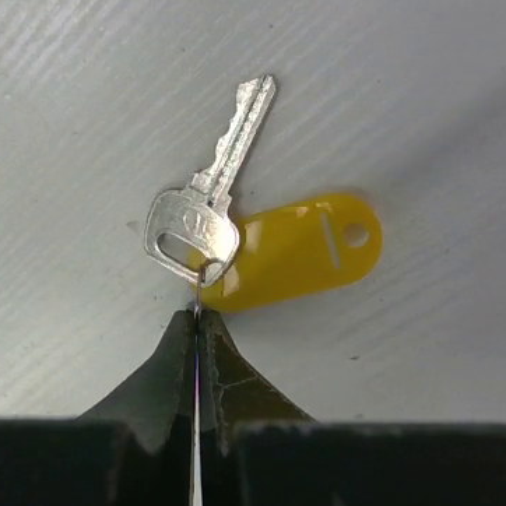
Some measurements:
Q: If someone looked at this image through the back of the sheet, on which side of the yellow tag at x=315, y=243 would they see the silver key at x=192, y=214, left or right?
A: Right.
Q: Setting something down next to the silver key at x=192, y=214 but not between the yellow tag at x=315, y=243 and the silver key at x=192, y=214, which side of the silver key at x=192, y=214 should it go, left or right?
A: Left.
